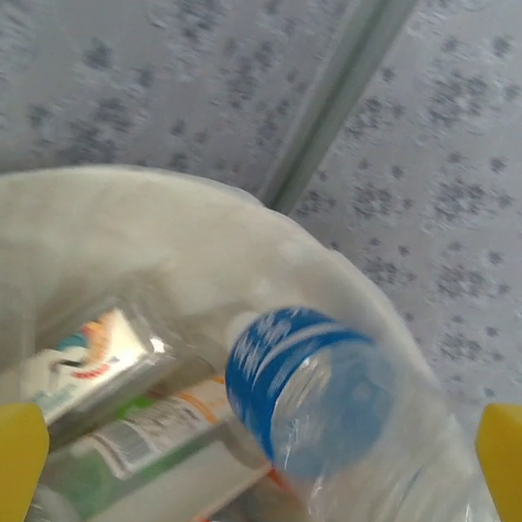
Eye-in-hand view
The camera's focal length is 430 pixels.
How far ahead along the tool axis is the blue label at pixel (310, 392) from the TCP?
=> 0.068 metres
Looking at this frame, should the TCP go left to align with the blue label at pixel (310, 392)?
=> nope
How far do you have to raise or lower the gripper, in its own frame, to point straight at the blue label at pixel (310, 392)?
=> 0.051 metres down
